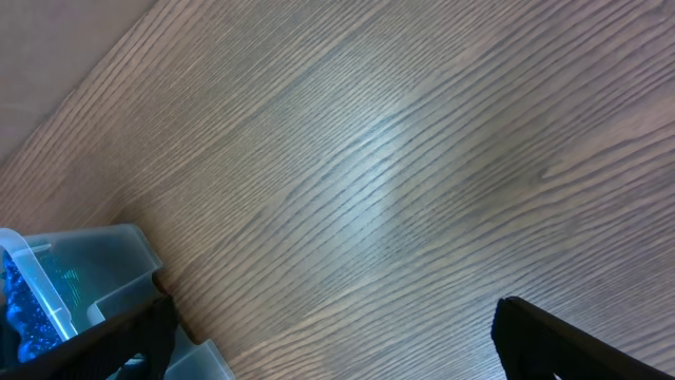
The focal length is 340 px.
For the fingers to point straight at the sparkly cloth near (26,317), how much horizontal and vertical travel is needed?
=> Left: 276 millimeters, down: 159 millimeters.
In the approach direction, what's the distance between the fingertips and the sparkly cloth?
=> About 154 millimeters.
